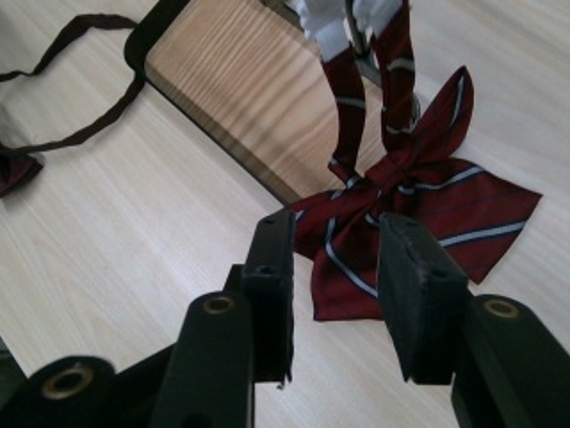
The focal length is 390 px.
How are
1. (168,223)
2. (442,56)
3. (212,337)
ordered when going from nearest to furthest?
(212,337)
(442,56)
(168,223)

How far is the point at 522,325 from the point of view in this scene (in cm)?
6.4

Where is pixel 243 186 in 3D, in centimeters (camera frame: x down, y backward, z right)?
(-1.9, -27.1, -2.9)

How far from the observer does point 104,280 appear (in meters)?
0.29

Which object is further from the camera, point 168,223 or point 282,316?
point 168,223

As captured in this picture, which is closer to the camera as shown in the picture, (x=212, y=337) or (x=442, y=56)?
(x=212, y=337)

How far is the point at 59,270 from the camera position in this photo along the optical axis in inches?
11.85

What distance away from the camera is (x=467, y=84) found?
212 millimetres

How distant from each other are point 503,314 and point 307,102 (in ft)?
0.70

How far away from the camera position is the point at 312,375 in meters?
0.24

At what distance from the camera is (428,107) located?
22.3cm

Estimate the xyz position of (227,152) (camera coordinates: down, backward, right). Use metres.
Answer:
(-0.042, -0.268, -0.040)

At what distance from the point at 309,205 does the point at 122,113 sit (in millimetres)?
179

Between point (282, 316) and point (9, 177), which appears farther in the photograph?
point (9, 177)

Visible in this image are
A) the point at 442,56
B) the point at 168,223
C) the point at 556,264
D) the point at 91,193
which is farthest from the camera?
the point at 91,193

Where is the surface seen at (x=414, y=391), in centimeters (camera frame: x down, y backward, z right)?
(10.4, -22.4, 7.6)

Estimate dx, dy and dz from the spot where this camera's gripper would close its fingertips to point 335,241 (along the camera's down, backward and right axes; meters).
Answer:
(0.009, -0.107, 0.016)

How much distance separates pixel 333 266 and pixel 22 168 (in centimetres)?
25.9

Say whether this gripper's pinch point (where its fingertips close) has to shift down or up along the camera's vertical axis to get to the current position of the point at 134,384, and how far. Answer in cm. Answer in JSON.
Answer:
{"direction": "down", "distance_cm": 2.1}

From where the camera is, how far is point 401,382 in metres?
0.23

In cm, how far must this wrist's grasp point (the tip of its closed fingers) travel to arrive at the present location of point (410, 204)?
13.3

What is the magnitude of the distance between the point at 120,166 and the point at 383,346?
23.0 cm

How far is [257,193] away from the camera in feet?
0.88

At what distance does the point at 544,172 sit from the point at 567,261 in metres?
0.05

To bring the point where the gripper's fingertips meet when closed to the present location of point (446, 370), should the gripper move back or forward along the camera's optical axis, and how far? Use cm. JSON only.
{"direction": "back", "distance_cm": 3.6}

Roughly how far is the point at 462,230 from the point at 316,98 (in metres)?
0.12

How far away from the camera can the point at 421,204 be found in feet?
0.77
